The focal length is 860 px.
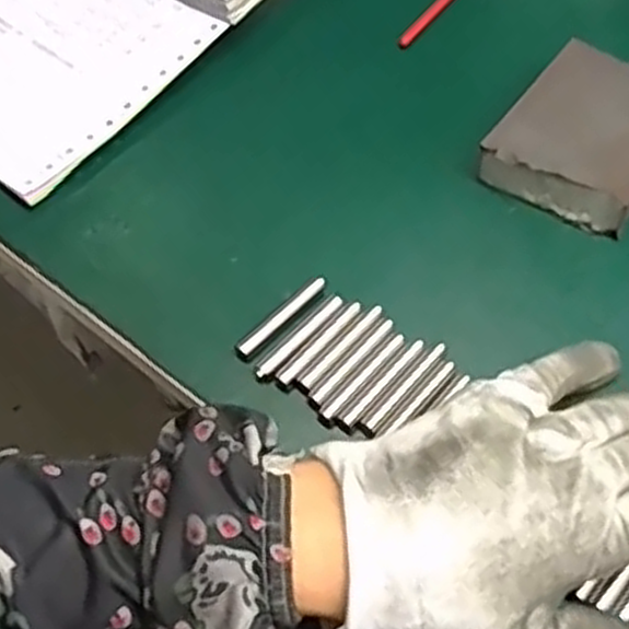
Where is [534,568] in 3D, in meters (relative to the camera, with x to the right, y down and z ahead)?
(0.070, 0.080, 0.271)

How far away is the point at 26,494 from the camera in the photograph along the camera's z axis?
0.29 meters

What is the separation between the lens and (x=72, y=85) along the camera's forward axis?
44.7 cm

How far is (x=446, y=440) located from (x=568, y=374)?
63 millimetres

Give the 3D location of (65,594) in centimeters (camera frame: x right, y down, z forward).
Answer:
(-7.9, 8.8, 27.5)

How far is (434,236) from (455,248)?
0.01 meters

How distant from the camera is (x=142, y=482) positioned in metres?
0.29

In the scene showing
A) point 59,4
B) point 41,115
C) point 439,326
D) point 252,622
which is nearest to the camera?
point 252,622

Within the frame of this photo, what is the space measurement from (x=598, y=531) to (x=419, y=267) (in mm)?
144

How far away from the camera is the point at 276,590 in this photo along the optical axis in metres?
0.27

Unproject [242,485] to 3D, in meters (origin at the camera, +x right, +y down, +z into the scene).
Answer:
(-0.023, 0.055, 0.279)

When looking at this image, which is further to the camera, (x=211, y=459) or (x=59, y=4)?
(x=59, y=4)

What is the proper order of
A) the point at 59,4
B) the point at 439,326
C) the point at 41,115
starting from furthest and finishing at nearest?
the point at 59,4
the point at 41,115
the point at 439,326

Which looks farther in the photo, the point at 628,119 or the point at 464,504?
the point at 628,119

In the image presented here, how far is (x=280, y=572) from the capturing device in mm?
268

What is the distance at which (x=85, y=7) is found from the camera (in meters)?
0.48

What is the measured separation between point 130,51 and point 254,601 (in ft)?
1.00

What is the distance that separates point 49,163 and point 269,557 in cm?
23.7

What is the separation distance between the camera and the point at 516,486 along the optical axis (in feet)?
0.92

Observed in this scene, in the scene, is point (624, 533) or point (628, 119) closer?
point (624, 533)

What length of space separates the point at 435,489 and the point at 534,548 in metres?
0.04

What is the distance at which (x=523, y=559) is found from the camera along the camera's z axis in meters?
0.27

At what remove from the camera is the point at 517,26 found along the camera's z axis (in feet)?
1.74
